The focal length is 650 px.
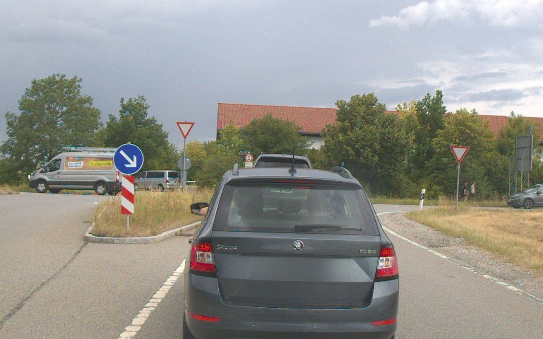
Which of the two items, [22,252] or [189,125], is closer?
[22,252]

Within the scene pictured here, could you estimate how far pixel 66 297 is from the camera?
7082mm

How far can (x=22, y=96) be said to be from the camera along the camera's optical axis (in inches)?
1946

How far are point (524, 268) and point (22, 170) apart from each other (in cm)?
4558

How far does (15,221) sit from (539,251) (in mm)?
12356

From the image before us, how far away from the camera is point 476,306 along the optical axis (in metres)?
7.51

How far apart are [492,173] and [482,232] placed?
119ft

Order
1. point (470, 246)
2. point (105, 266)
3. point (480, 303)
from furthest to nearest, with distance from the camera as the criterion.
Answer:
1. point (470, 246)
2. point (105, 266)
3. point (480, 303)

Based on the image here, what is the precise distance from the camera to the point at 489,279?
31.0ft

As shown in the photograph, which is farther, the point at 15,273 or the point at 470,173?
the point at 470,173

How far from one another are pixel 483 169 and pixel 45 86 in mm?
35244

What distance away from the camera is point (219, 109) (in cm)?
7674

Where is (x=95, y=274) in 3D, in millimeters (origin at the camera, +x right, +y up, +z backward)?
(-2359, -1343, -8759)

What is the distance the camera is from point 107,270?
9101mm

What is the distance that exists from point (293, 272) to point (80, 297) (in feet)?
12.1

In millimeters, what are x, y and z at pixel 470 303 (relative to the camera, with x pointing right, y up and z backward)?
(2356, -1509, -7695)

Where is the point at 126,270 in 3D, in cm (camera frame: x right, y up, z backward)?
(-203, -135, -915)

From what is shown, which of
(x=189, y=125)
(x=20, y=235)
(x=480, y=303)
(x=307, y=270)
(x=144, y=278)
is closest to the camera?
(x=307, y=270)

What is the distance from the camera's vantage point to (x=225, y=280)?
173 inches

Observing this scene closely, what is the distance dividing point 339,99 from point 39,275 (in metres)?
45.9

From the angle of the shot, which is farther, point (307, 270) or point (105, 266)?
point (105, 266)

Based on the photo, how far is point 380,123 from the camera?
171 feet

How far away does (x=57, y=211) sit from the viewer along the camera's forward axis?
20.5m
